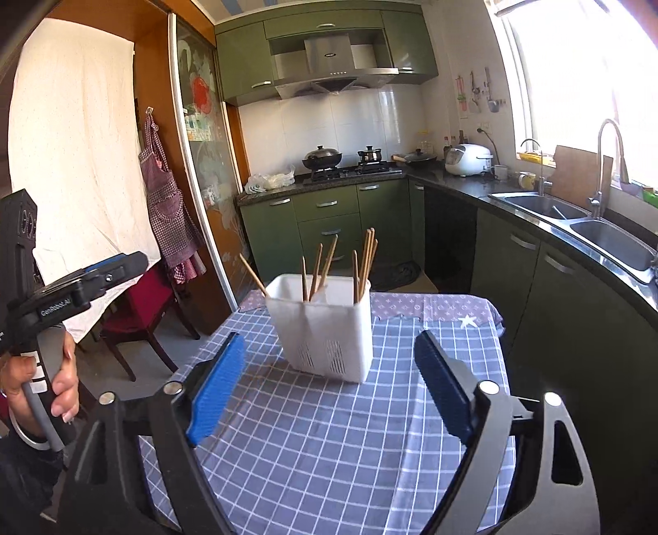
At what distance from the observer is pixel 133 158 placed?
37.92 inches

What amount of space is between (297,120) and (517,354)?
2.282 meters

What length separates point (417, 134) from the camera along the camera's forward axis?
202.1 centimetres

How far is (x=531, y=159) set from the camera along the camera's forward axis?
0.967 m

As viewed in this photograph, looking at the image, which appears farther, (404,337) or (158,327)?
(158,327)

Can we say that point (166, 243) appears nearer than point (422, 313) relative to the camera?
No

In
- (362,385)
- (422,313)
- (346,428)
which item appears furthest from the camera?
(422,313)

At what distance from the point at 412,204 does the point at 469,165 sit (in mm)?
555

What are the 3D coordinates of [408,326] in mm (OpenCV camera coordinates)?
(156, 105, 459)

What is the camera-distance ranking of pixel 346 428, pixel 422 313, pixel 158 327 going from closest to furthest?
1. pixel 346 428
2. pixel 422 313
3. pixel 158 327

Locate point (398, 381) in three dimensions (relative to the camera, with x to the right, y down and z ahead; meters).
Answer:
(0.111, 0.169, 0.355)

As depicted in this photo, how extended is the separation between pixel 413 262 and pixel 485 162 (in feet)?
3.357

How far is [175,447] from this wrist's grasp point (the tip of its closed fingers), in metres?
0.092

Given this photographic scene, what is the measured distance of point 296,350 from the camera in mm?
376

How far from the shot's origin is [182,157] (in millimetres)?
1055

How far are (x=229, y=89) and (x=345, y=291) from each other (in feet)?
6.467

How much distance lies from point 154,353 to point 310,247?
150.7cm

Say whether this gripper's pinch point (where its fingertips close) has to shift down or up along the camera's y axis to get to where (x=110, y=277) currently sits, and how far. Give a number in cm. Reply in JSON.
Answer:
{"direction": "up", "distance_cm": 3.2}

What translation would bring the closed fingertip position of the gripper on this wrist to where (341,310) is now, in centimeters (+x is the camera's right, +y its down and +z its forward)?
(1.6, 0.9, 16.6)

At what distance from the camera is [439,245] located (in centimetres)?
145.6

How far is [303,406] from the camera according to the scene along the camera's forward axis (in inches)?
13.53

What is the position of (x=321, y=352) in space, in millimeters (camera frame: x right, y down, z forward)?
(-7, 115, 352)

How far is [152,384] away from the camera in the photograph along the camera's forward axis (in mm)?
1261

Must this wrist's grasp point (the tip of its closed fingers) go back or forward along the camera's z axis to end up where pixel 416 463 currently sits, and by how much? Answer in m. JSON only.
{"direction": "forward", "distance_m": 0.101}

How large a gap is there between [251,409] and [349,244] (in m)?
1.697

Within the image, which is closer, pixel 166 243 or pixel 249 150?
pixel 166 243

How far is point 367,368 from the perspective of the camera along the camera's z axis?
361 mm
